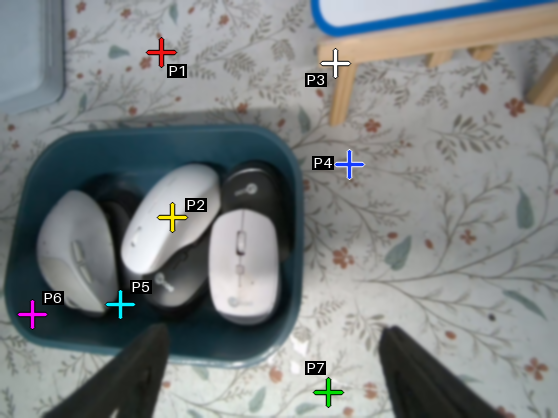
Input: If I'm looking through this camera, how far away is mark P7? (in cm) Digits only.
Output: 20.7
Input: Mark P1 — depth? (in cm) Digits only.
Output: 28.4
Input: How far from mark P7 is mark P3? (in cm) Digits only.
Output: 24.9
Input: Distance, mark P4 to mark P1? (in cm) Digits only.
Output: 26.1
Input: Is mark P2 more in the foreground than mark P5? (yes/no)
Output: Yes.
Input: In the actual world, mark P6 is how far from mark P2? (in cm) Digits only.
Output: 13.9
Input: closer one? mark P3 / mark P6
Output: mark P3
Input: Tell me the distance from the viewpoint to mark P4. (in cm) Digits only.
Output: 23.4
